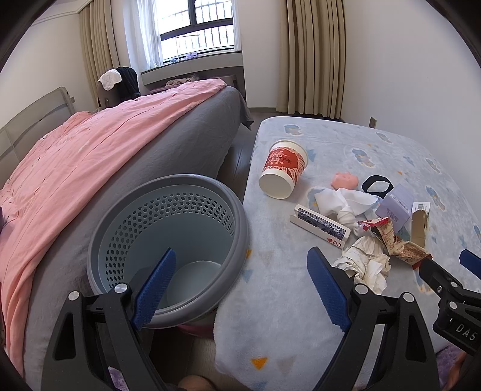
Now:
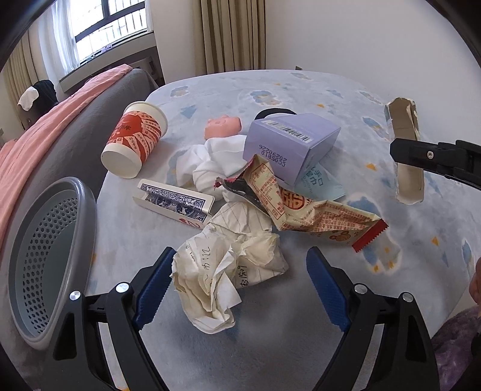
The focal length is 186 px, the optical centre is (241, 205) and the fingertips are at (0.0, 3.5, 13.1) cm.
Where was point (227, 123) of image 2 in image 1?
[351, 179]
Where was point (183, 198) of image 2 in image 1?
[332, 226]
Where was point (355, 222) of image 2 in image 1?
[417, 253]
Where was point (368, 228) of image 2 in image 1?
[422, 257]
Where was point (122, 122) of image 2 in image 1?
[282, 154]
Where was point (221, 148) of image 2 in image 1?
[349, 197]
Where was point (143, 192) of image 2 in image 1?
[300, 214]
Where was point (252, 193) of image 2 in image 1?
[379, 234]
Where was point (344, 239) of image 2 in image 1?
[411, 261]
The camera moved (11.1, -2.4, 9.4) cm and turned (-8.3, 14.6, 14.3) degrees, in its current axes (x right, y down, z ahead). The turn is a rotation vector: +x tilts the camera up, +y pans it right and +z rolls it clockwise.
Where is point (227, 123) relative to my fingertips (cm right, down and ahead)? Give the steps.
Match in image 1: (351, 179)
Lens distortion: too large to triangulate
Estimated depth ≈ 20.7 cm
Right of the camera ≈ -1.7 cm
Down from the camera ≈ -9.9 cm
From the fingertips = (right, down, depth) - fingertips = (-1.7, -9.9, 20.7) - (0.0, 3.5, 13.1) = (-1.7, -13.4, 7.6) cm
Between the fingers? no
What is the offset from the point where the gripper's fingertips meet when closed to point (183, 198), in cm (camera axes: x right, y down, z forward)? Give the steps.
Match in image 1: (332, 226)
Lens distortion: too large to triangulate
Estimated depth ≈ 15.6 cm
Right of the camera = (x - centre x) * depth / focal length = (183 - 241) * 15.6 / 186 = -4.9 cm
Down from the camera = (y - centre y) * depth / focal length = (198 - 205) * 15.6 / 186 = -0.6 cm
From the fingertips = (right, down, depth) - fingertips = (-4.9, -0.6, 15.6) - (0.0, 3.5, 13.1) = (-4.9, -4.1, 2.5) cm
Between the fingers? no
